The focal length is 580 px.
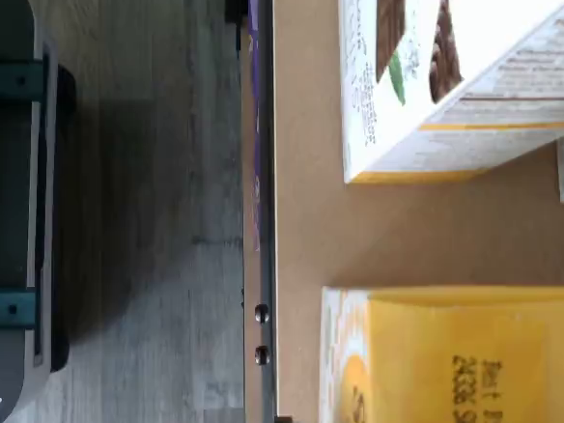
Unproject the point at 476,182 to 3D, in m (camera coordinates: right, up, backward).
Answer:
(0.085, 0.013, -0.255)

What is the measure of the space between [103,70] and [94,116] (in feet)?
0.267

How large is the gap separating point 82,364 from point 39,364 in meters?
0.293

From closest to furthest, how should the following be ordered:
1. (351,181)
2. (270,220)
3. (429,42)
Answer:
(429,42)
(351,181)
(270,220)

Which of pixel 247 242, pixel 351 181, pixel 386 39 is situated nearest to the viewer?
pixel 386 39

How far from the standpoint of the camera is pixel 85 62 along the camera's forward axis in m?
0.989

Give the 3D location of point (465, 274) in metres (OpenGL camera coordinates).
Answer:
(0.079, -0.027, -0.251)

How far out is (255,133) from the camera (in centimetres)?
90.5

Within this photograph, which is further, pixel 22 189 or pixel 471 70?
pixel 22 189

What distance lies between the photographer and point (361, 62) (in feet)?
0.673

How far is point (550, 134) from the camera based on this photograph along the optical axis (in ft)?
0.556

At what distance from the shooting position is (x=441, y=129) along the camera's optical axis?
159 millimetres

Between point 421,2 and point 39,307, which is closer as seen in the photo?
point 421,2

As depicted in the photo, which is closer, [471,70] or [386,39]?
[471,70]

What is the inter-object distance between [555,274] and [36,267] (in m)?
0.550

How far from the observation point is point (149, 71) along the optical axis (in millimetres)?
995

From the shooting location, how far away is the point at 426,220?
9.89 inches

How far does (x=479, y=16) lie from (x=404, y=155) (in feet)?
0.271

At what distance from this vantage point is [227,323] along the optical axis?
951 mm

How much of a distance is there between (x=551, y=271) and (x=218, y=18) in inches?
34.31

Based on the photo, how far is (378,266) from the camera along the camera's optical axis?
0.247 m

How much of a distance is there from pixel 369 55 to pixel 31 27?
56.9cm

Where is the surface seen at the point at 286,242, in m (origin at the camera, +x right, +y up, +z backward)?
(0.002, -0.013, -0.245)
